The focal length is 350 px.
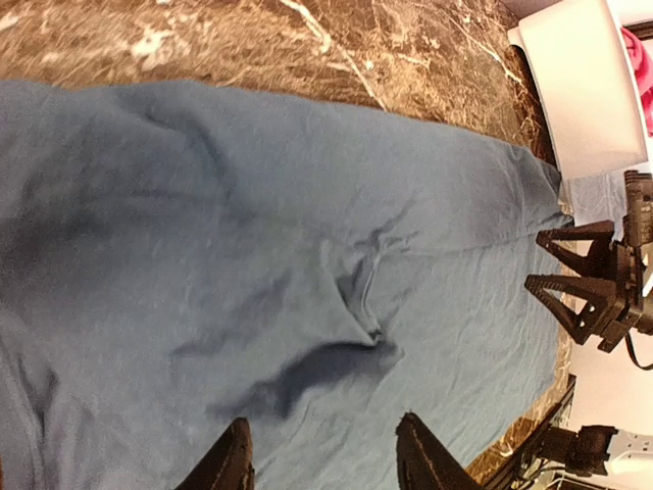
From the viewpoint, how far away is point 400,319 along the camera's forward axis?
0.256 m

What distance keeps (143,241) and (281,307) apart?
0.277 feet

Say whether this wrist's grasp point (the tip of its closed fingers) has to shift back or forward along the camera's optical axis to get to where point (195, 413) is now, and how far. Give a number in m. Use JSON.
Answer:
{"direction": "forward", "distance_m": 0.072}

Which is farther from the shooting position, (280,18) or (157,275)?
(280,18)

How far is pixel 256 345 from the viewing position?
7.32 inches

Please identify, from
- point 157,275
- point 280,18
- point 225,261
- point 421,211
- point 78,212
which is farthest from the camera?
point 421,211

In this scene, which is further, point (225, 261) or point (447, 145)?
point (447, 145)

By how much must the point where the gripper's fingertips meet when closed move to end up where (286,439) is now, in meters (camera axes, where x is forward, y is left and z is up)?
(0.109, 0.023, -0.070)

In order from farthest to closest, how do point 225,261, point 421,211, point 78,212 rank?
point 421,211, point 225,261, point 78,212

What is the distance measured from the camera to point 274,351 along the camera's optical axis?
19.4 centimetres

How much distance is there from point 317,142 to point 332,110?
2.5 centimetres

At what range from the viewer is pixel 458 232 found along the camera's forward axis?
29.2 centimetres

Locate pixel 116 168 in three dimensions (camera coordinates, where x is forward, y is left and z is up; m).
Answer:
(0.133, 0.087, 0.034)

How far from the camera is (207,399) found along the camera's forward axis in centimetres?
16.9

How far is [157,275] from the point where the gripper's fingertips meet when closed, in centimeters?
10.6

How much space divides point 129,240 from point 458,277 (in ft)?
0.868

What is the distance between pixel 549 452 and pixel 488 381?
307mm

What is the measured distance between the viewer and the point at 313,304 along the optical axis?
209 mm

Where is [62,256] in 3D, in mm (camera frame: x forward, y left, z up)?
(126, 112, -5)

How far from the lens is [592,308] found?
0.220 m

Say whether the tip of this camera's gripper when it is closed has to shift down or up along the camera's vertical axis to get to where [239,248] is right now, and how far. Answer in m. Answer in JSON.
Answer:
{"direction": "up", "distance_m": 0.053}

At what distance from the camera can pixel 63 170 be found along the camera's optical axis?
0.383ft

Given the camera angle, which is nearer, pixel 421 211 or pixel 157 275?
pixel 157 275

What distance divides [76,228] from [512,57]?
546 millimetres

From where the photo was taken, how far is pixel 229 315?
0.576 feet

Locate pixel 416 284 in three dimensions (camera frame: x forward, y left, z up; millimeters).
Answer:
(265, -77, -30)

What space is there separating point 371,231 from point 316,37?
142 millimetres
